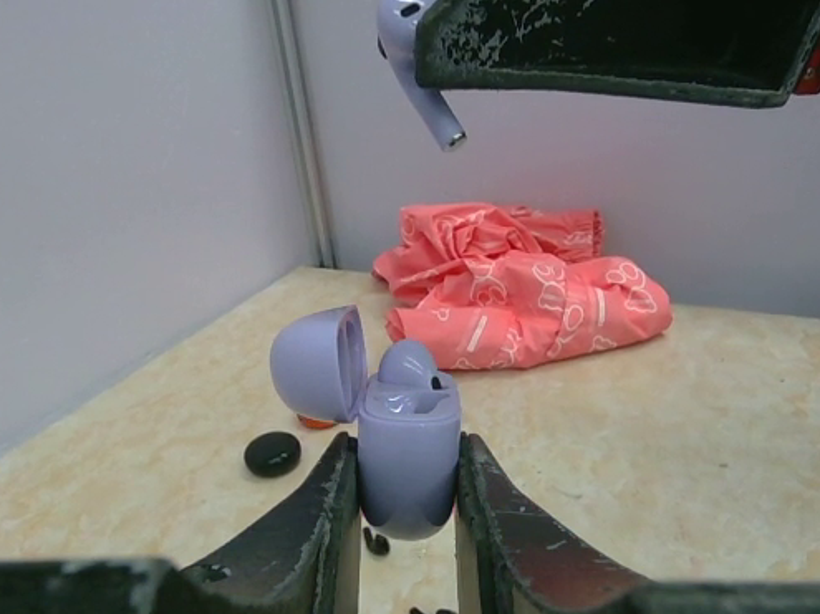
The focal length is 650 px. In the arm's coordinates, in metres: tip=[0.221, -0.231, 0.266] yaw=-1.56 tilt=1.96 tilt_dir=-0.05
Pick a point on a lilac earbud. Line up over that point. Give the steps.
Lilac earbud: at (405, 2)
Going straight down, the gripper lands at: (411, 451)
Offset right in the picture ≈ 0.012 m
Offset up in the picture ≈ 0.017 m
Picture right, in the arm's axes = (cos(yaw), sin(yaw)) = (cos(-1.56), sin(-1.56)) = (0.011, -1.000)
Picture up, in the arm's axes = (-sin(yaw), cos(yaw)) = (1.000, 0.011)
Move = offset right × picture right + offset up × picture up = 0.012 × (0.011, -1.000) + 0.017 × (1.000, 0.011) = (0.017, -0.012) m
Goal = tip + move = (0.221, -0.231) + (0.017, -0.012) = (0.238, -0.243) m
Distance to move = √(0.017² + (-0.012)²) = 0.021 m
Already lined up (within 0.02 m)? 0.021 ≥ 0.02, so no
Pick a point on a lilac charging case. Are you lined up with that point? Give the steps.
Lilac charging case: at (405, 407)
Going straight down, the gripper lands at: (411, 451)
Offset right in the picture ≈ 0.002 m
Offset up in the picture ≈ -0.016 m (as if seen from straight overhead; perspective puts the point's pixel above the landing spot)
Picture right, in the arm's axes = (cos(yaw), sin(yaw)) = (cos(-1.56), sin(-1.56)) = (0.011, -1.000)
Picture up, in the arm's axes = (-sin(yaw), cos(yaw)) = (1.000, 0.011)
Move = offset right × picture right + offset up × picture up = 0.002 × (0.011, -1.000) + (-0.016) × (1.000, 0.011) = (-0.016, -0.002) m
Goal = tip + move = (0.221, -0.231) + (-0.016, -0.002) = (0.205, -0.233) m
Distance to move = √((-0.016)² + (-0.002)²) = 0.016 m
Lined up (within 0.02 m)? 0.016 < 0.02, so yes
